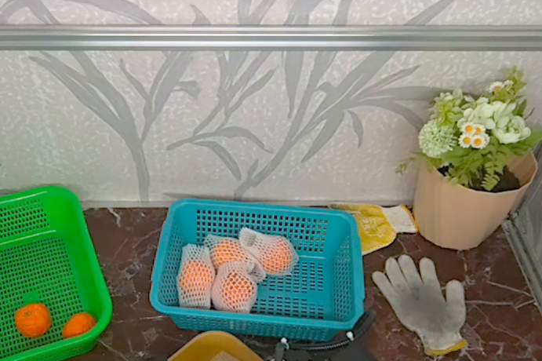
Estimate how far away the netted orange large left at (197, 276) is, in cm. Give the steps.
Edges: (197, 243), (197, 309)
True size ≈ 12.5 cm
Apparent size = 309 − 243 = 66 px
Focal length ≈ 580 px
Depth = focal length × true size ÷ apparent size = 580 × 12.5 ÷ 66 = 109.8 cm
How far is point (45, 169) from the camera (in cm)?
120.3
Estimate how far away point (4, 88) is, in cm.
105.2
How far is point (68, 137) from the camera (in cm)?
113.9
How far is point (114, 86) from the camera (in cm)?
105.3
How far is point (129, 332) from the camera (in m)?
1.040
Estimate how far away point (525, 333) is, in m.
1.040
